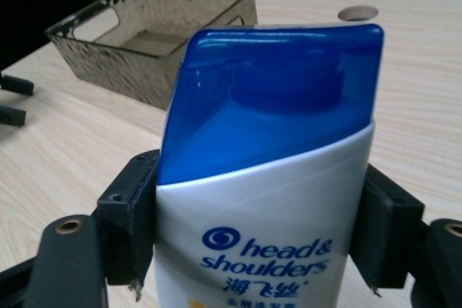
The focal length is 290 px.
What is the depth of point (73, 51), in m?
0.378
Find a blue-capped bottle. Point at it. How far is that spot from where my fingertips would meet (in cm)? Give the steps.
Where the fingertips would meet: at (239, 170), depth ≈ 11.2 cm
Blue-capped bottle: at (265, 152), depth ≈ 6.6 cm
Forward = object depth - fingertip depth = 6.6 - 11.2 = -4.6 cm
Right of the fingertips ≈ 0.2 cm
Down from the fingertips ≈ -0.7 cm
Total distance = √(forward² + right² + down²) = √((-4.6)² + 0.2² + (-0.7)²) = 4.7 cm
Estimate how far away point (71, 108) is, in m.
0.395
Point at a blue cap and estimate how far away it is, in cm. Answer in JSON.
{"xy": [274, 87], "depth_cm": 6.3}
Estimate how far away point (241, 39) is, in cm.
6.2
